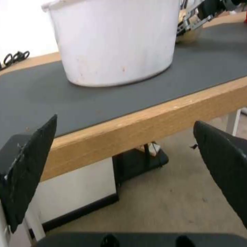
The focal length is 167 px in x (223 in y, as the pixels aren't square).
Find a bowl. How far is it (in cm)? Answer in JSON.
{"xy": [118, 41], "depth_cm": 21.9}
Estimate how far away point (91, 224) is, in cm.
102.8
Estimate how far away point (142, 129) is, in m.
0.188
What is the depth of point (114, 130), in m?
0.180
